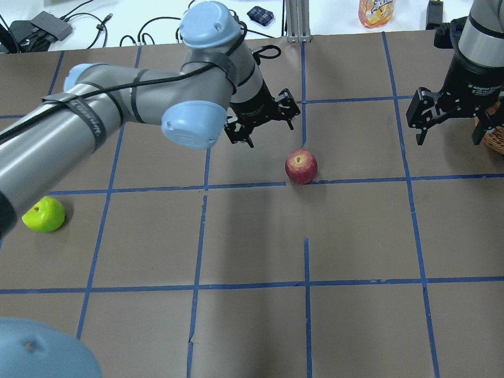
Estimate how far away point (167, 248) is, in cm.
83.5
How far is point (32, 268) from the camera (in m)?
0.834
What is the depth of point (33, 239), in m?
0.866
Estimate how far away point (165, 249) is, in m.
0.834
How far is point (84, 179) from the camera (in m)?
0.920
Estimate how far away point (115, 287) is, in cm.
80.3
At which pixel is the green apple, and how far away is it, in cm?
(48, 214), 81.9 cm
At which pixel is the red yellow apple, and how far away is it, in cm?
(301, 164), 83.0 cm
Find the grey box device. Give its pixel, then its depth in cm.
(59, 29), 122.9 cm
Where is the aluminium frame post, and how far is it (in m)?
(297, 11), 0.974 m
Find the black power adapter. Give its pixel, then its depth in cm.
(434, 9), 117.3 cm
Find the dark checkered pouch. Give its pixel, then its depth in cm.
(263, 17), 121.0 cm
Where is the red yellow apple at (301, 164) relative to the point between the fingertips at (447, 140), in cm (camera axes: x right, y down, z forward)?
-23.9, 2.5, 22.3
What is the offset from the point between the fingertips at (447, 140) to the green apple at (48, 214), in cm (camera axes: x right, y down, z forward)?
-80.4, 13.9, 21.1
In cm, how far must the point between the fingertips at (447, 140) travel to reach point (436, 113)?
7.4
